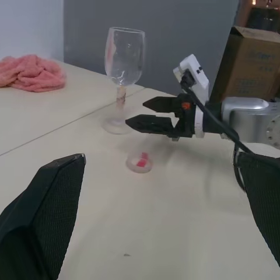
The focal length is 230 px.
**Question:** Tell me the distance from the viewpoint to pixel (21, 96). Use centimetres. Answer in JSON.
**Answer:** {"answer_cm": 50.9}

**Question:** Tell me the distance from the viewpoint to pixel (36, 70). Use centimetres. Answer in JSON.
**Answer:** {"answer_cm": 55.2}

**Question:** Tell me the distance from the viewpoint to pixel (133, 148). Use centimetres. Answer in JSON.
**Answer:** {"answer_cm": 38.3}

